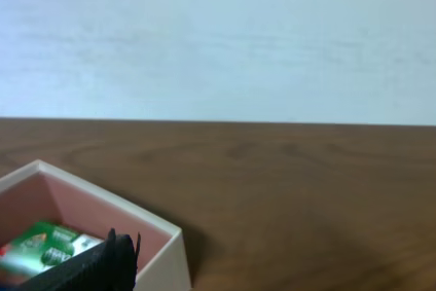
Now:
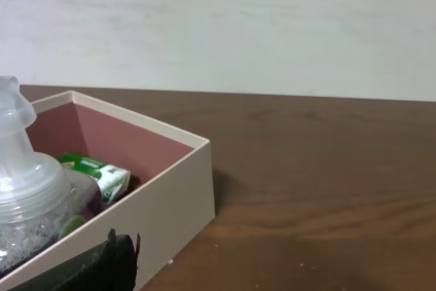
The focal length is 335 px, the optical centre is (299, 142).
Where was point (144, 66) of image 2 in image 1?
[117, 96]
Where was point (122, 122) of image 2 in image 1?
[92, 198]
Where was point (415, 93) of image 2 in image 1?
[397, 117]
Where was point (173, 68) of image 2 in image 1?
[148, 98]
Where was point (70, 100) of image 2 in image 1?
[37, 169]
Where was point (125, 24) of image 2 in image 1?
[95, 55]
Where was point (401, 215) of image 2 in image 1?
[375, 277]
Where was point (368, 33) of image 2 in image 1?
[350, 62]
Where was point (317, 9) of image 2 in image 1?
[297, 40]
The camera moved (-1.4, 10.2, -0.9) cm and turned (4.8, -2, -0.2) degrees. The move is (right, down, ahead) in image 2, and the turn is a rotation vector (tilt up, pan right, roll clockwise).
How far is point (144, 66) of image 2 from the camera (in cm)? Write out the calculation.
Same point in image 1: (117, 96)
Lens distortion: small
With the camera's turn undone = (117, 96) rotated by (-4.8, 2, 0.2) degrees = (133, 124)
Disparity in y = 124 - 66 = 58 px
Pixels from centre = 124 - 142 = -18 px
Depth = (focal length * move down - pixels from centre * move ahead) / disparity = (335 * 10.2 - (-18) * (-0.9)) / 58 = (3417 - 16.2) / 58 = 3400.8 / 58 = 58.6 cm
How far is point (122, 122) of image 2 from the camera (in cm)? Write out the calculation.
Same point in image 1: (92, 198)
Lens distortion: small
With the camera's turn undone = (92, 198) rotated by (-4.8, 2, 0.2) degrees = (104, 225)
Disparity in y = 225 - 122 = 103 px
Pixels from centre = 225 - 142 = 83 px
Depth = (focal length * move down - pixels from centre * move ahead) / disparity = (335 * 10.2 - 83 * (-0.9)) / 103 = (3417 - (-74.7)) / 103 = 3491.7 / 103 = 33.9 cm
